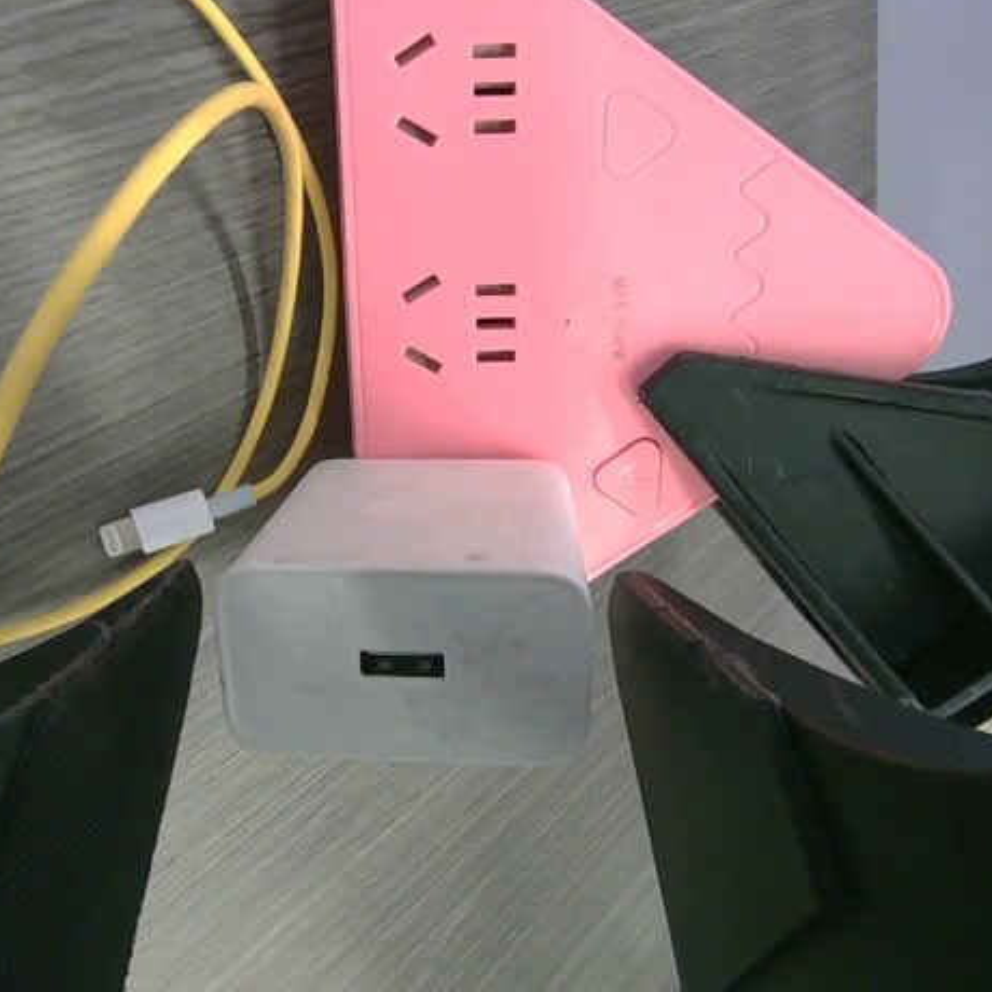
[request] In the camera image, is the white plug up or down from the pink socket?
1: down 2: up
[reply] 1
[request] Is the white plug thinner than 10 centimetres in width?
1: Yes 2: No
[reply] 1
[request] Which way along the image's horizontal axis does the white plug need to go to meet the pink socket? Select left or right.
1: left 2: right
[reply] 2
